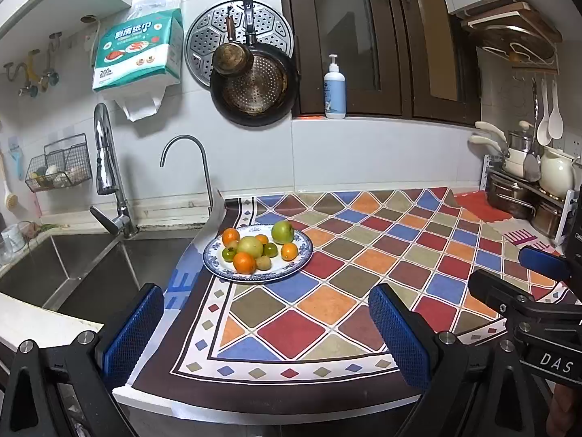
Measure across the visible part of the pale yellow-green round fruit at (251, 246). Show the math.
True size ≈ 4.9 cm
Edge pixels: (238, 242), (263, 251)
Size in the image = √((263 - 238)² + (251 - 242)²) = 27 px
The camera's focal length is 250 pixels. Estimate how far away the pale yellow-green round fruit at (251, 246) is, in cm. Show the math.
Distance = focal length × true size / size in the image = 250 × 4.9 / 27 = 45.4 cm
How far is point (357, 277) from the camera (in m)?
0.40
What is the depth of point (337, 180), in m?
0.70
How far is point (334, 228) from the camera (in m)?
0.58
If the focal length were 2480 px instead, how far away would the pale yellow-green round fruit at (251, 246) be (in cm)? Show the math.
Distance = focal length × true size / size in the image = 2480 × 4.9 / 27 = 450.1 cm
